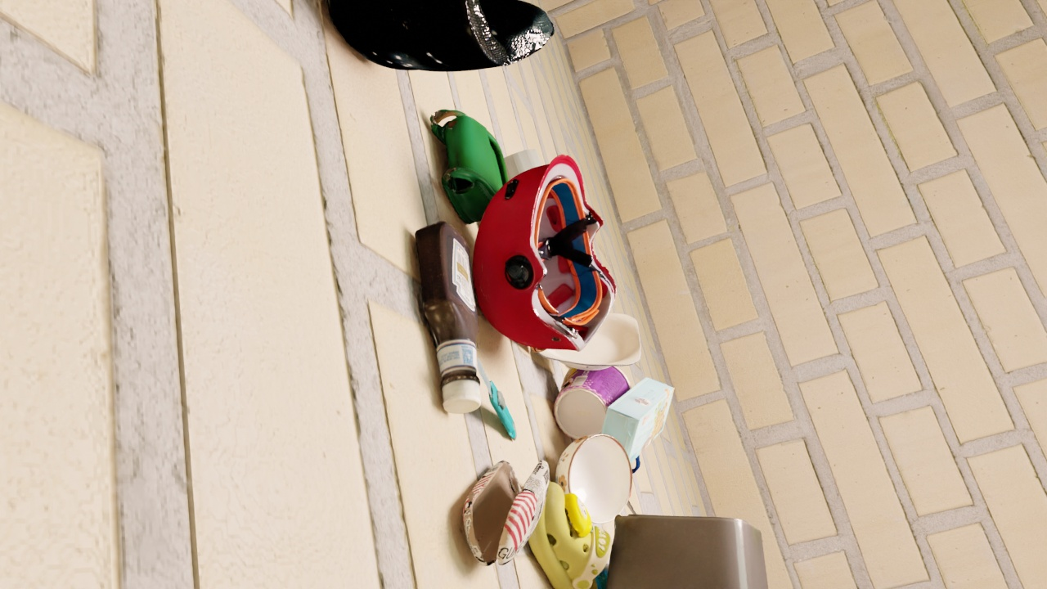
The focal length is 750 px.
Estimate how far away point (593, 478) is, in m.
0.958
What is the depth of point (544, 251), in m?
0.853
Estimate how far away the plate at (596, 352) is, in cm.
114.9
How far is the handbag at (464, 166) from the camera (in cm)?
97.5
